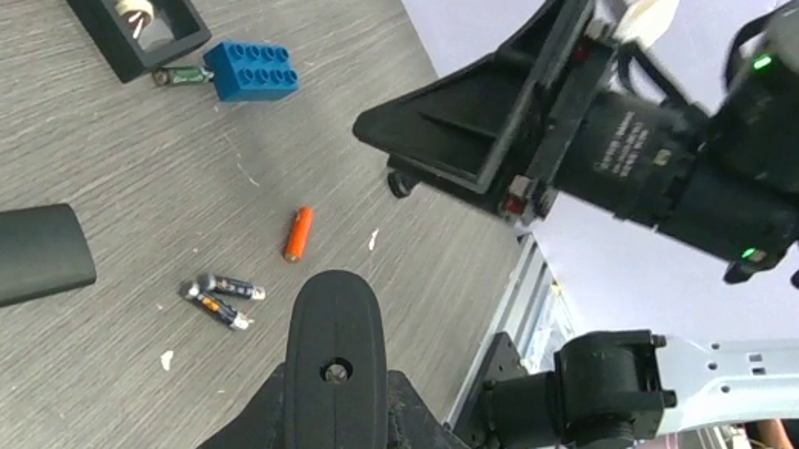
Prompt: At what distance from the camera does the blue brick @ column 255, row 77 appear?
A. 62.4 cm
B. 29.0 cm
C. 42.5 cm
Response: C. 42.5 cm

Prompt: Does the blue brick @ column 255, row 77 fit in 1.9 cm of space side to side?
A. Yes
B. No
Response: B. No

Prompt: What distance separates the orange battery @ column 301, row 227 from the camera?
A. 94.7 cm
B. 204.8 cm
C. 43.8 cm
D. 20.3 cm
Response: C. 43.8 cm

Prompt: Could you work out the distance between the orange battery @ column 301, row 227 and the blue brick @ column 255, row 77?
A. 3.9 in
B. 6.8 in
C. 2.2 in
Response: A. 3.9 in

